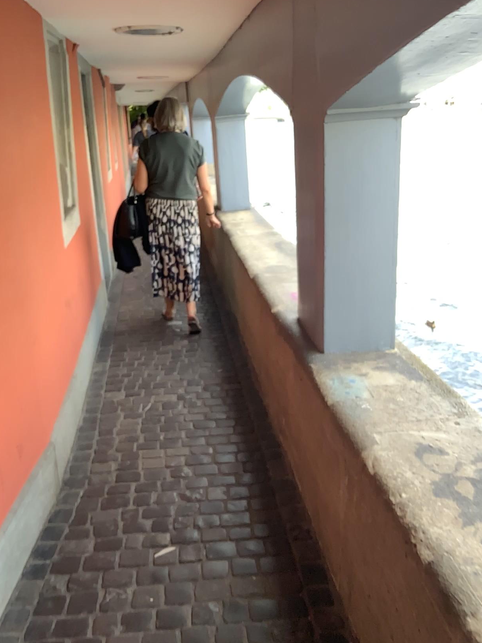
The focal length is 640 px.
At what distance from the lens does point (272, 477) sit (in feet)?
8.77

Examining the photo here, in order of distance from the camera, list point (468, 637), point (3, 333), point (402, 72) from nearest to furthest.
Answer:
1. point (468, 637)
2. point (402, 72)
3. point (3, 333)

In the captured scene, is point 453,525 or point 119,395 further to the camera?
point 119,395

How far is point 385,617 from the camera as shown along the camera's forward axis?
1.52 m

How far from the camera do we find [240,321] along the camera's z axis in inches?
167

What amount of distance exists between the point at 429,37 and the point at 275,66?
4.83ft

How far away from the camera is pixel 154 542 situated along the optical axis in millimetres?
2277

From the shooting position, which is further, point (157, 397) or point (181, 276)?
point (181, 276)

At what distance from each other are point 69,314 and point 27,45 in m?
1.30

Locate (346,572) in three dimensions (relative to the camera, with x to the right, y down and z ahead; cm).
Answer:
(31, 74, 187)

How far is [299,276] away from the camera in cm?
236

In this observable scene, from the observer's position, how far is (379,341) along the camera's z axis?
2401mm

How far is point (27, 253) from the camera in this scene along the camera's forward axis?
2.43 meters

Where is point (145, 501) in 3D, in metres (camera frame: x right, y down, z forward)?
(-0.38, 0.72, 2.52)

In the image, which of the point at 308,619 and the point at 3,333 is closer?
the point at 308,619

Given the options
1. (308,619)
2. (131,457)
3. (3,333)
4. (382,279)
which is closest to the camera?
(308,619)

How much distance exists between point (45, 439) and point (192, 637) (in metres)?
1.06

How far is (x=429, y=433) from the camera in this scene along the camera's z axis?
1.77 meters

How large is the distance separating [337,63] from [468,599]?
4.73 feet

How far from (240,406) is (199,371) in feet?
1.86

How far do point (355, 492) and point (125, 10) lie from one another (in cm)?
249

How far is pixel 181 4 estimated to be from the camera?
9.72ft

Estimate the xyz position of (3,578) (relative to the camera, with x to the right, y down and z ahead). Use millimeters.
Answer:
(-750, 812, 1980)
